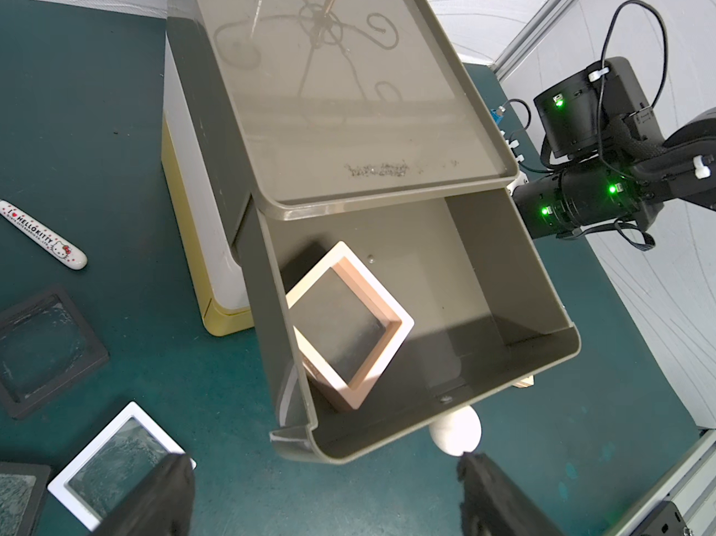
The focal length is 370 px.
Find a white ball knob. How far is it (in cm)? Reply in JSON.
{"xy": [456, 427], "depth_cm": 20.2}
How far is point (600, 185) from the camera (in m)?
0.312
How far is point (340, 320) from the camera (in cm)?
23.0
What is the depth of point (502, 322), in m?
0.277
